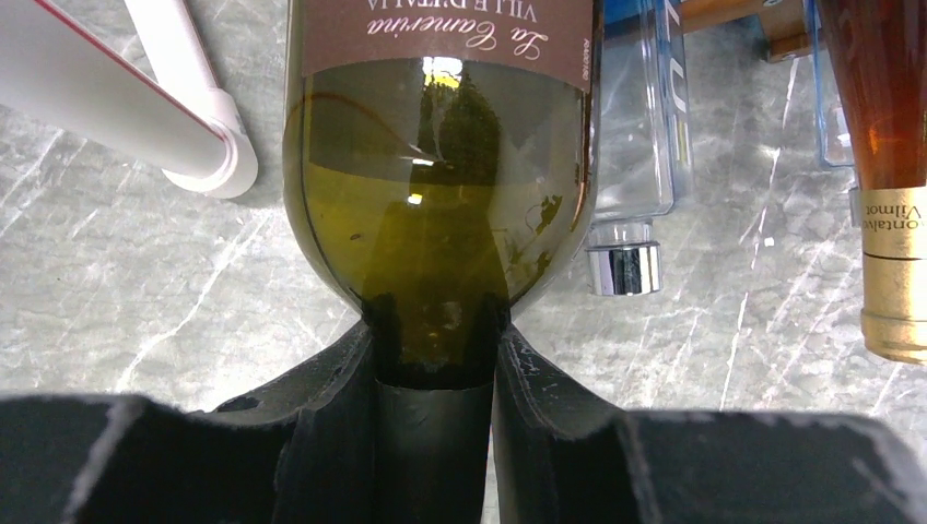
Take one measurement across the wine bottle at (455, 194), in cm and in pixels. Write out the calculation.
Real size ≈ 7.6 cm
Endpoints: (284, 194), (594, 194)
Size in pixels = 594 − 284 = 310 px
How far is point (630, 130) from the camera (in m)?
0.186
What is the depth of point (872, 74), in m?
0.158
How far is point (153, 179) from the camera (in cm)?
24.9
